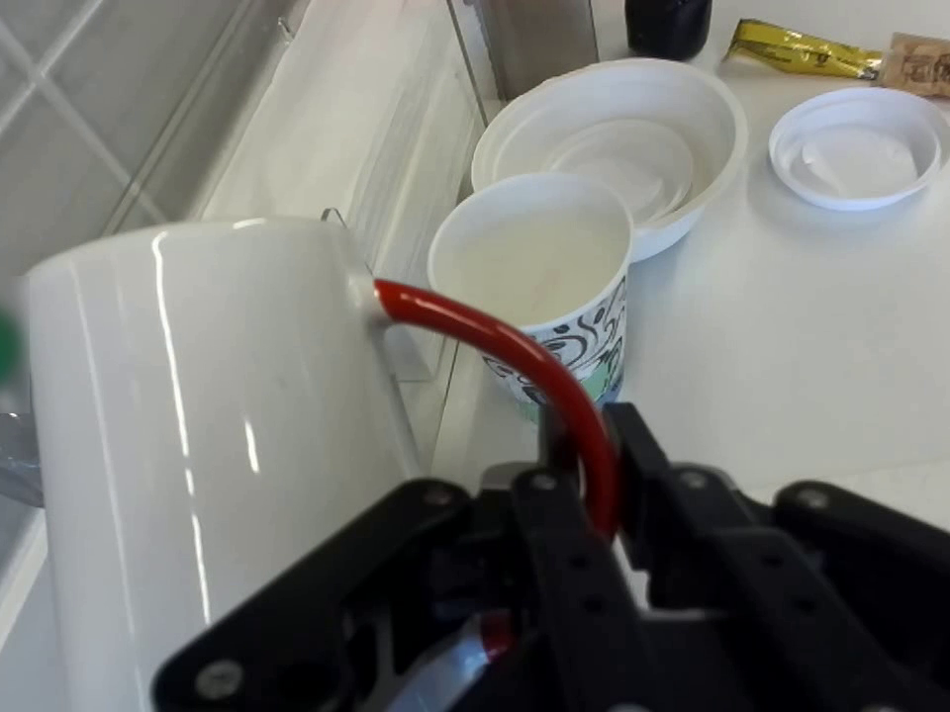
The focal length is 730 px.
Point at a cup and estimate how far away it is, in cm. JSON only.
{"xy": [532, 243], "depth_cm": 34.4}
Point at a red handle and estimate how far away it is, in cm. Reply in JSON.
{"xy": [418, 308], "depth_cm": 15.2}
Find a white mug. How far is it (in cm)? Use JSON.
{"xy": [225, 438], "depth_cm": 13.5}
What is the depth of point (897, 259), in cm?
38.6
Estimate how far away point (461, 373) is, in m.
0.424
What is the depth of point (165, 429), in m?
0.133
